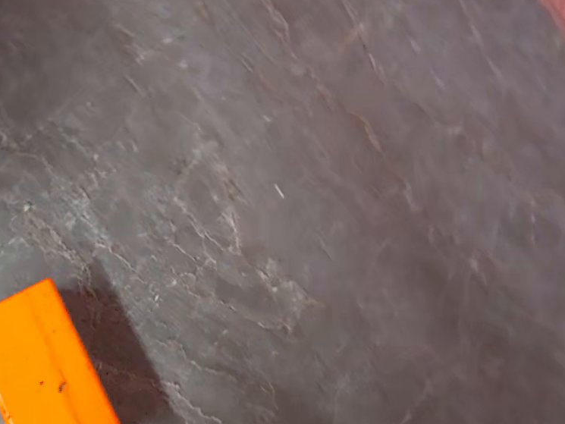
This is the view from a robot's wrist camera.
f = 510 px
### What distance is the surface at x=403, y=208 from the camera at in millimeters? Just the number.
259

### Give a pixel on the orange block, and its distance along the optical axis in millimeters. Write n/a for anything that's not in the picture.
x=48, y=395, 141 mm

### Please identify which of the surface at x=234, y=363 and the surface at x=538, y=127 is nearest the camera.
surface at x=234, y=363

